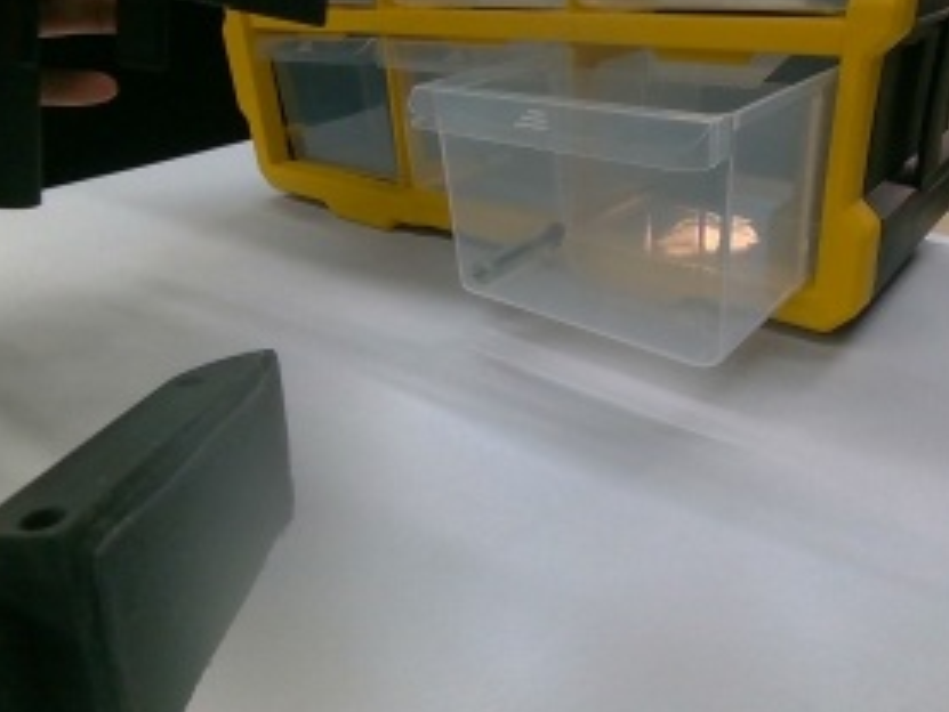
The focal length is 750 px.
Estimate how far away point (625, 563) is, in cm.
19.6
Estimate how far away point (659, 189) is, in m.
0.222
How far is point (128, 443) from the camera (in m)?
0.068
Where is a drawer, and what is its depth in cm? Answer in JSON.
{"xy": [635, 210], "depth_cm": 23.0}
